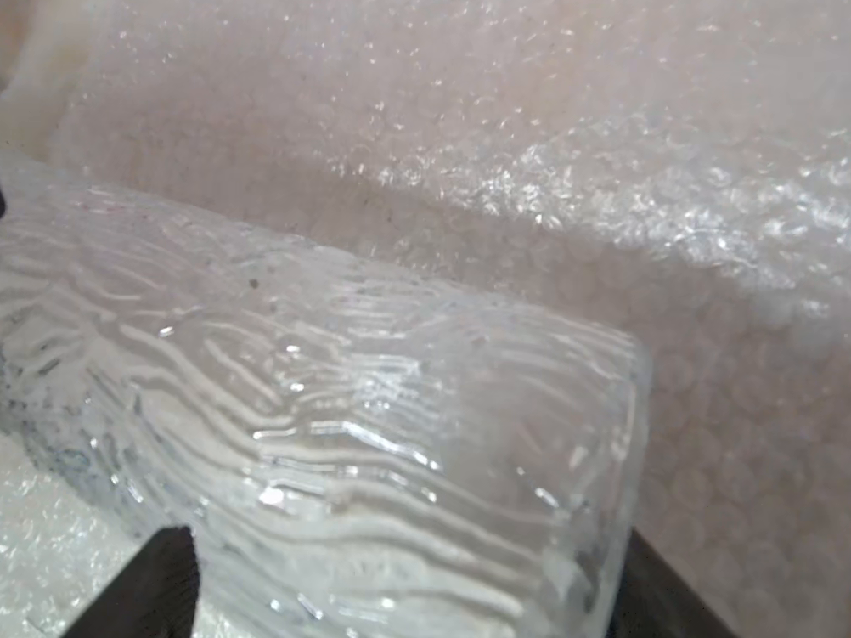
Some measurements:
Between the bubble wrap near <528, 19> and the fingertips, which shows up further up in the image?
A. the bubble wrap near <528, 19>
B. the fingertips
A.
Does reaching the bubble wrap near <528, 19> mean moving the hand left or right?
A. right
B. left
A.
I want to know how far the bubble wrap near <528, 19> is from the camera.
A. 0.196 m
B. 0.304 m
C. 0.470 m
A.
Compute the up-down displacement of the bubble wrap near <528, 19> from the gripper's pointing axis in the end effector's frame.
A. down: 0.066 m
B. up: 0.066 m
B.
